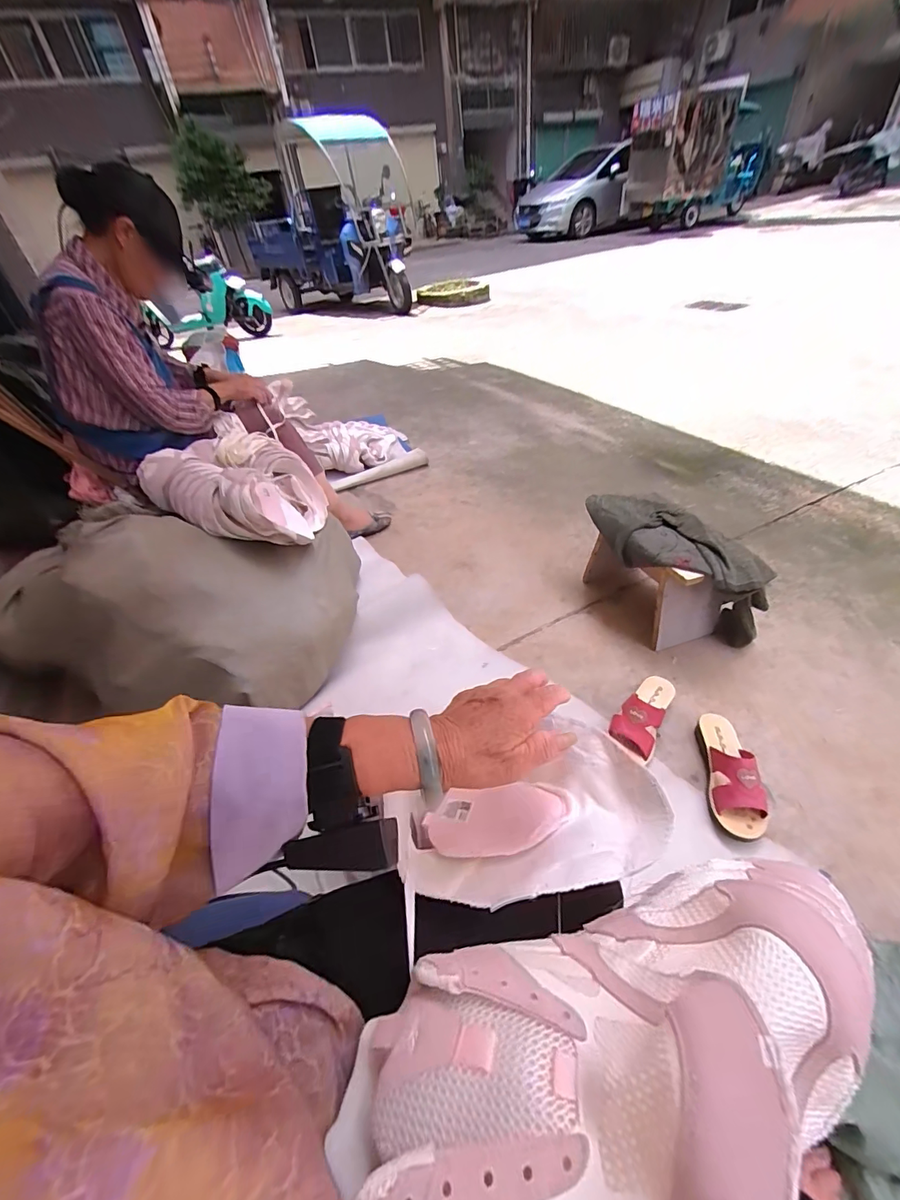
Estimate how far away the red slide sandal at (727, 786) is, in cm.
78.9
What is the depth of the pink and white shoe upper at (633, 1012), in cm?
21.1
